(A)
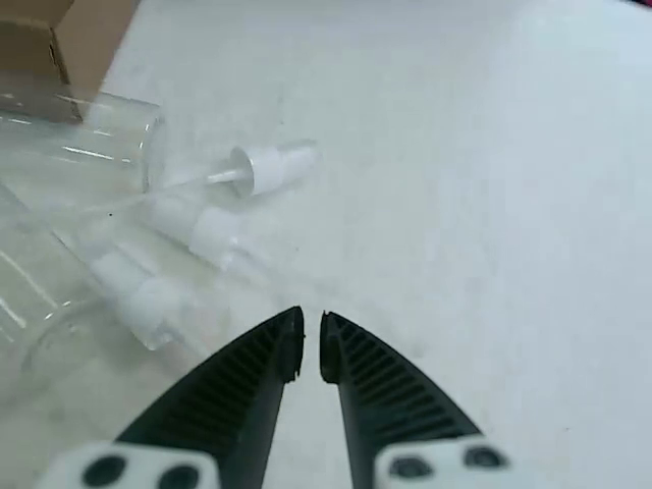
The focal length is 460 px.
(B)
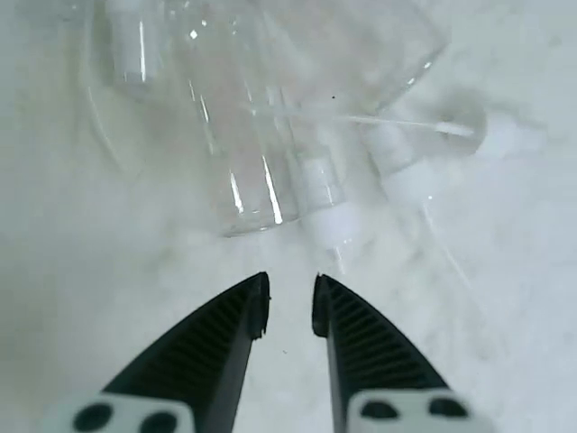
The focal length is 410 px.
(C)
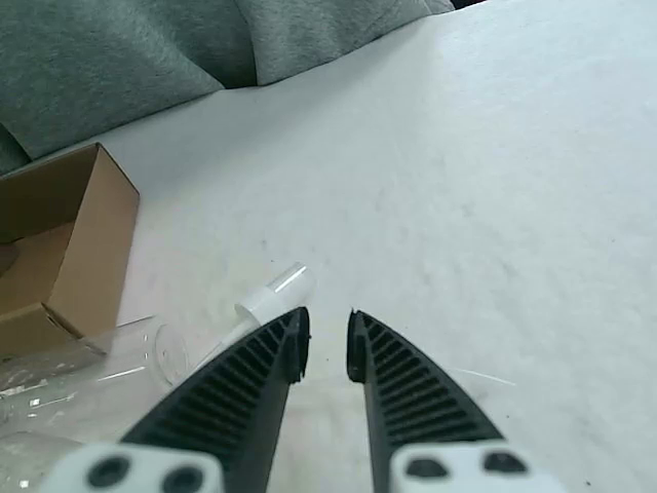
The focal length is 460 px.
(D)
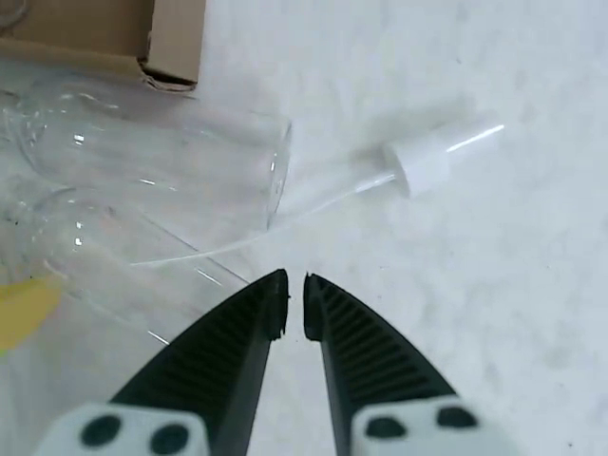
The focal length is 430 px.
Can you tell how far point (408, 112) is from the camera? 7.0 in
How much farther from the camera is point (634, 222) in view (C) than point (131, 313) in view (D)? 1.3 in
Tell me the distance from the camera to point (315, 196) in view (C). 12.3 in
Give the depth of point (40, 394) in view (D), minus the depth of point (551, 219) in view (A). -2.2 in
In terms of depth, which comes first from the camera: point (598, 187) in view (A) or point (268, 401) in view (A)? point (268, 401) in view (A)
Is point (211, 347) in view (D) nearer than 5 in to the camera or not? yep
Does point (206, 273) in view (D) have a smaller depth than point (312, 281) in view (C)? yep
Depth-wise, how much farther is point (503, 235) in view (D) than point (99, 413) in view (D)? 4.3 in
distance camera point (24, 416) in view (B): 7.3 in
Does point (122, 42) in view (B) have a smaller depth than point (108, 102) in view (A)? yep
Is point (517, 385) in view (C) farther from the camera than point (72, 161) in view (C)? nope
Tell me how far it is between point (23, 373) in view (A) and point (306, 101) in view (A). 7.5 in
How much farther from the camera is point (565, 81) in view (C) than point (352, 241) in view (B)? 5.1 in
